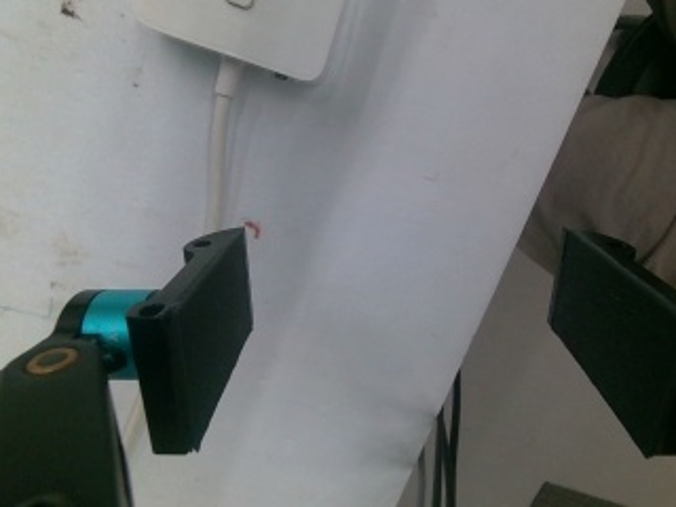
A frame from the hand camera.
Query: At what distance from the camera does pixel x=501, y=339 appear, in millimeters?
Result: 1006 mm.
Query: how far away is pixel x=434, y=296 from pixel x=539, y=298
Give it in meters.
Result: About 0.81 m apart.
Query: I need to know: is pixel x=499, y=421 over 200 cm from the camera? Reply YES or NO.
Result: NO
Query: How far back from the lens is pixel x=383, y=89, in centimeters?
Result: About 24 cm.
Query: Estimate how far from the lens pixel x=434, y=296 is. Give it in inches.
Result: It's 11 in away.
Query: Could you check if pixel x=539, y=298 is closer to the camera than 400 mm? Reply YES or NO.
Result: NO
